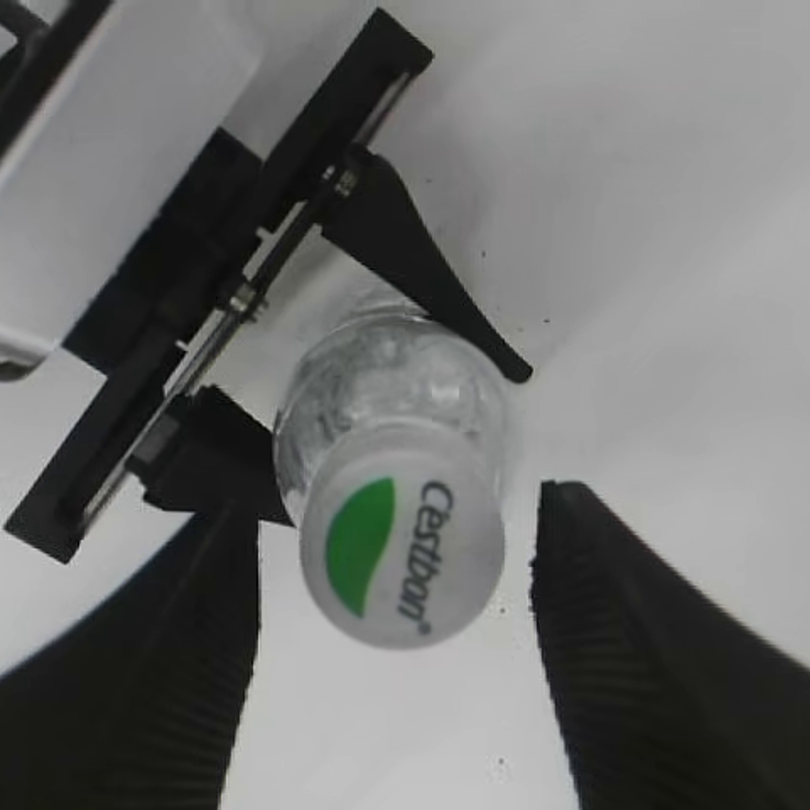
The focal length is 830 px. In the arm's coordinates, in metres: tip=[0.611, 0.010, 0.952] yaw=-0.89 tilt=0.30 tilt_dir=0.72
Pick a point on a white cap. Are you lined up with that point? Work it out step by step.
White cap: at (402, 534)
Going straight down, the gripper lands at: (401, 547)
Gap right in the image ≈ 0.000 m
Gap up in the image ≈ 0.003 m
Image right, in the arm's axes = (cos(yaw), sin(yaw)) = (cos(-0.89), sin(-0.89)) = (0.629, -0.777)
Image up, in the arm's axes = (-sin(yaw), cos(yaw)) = (0.777, 0.629)
Move = gap right × image right + gap up × image up = 0.000 × (0.629, -0.777) + 0.003 × (0.777, 0.629) = (0.002, 0.002) m
New position = tip + move = (0.611, 0.010) + (0.002, 0.002) = (0.613, 0.012) m
Distance to move = √(0.002² + 0.002²) = 0.003 m
Lined up (within 0.02 m)? 0.003 < 0.02, so yes
